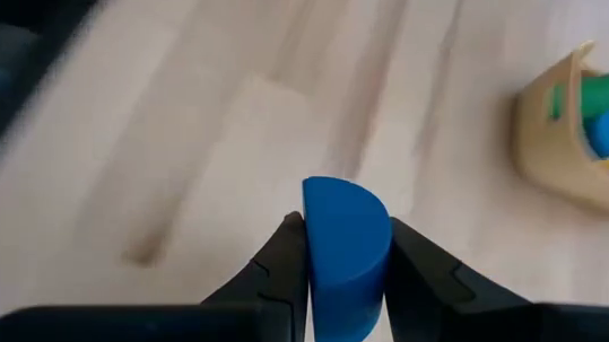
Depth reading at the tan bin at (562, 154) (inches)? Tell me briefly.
It's roughly 9.4 inches from the lens.
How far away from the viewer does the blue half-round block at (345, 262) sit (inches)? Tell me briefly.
It's roughly 3.2 inches from the lens.
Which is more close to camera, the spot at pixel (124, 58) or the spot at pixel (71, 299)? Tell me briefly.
The spot at pixel (71, 299) sits closer.
